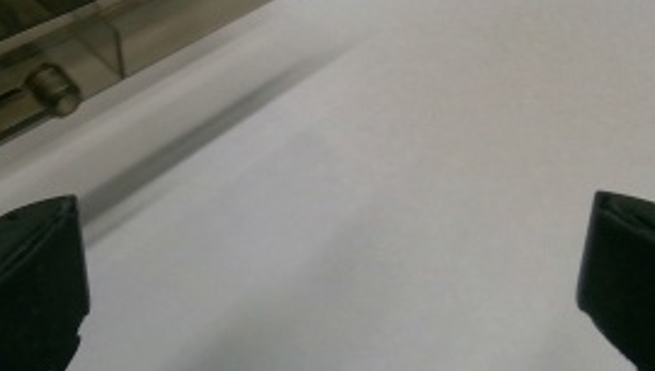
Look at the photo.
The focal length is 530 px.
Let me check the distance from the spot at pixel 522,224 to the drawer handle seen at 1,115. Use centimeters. It comes to 16.0 cm.
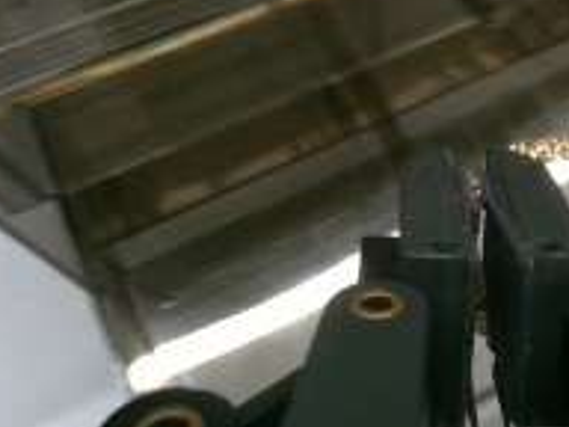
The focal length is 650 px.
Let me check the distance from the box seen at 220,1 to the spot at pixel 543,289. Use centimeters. It comes to 7.3 cm.
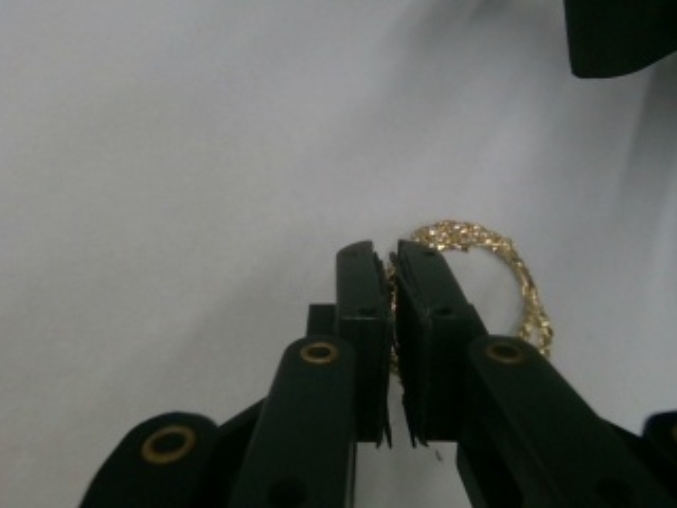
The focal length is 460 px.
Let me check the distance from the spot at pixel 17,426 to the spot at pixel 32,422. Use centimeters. It comes to 0.3 cm.
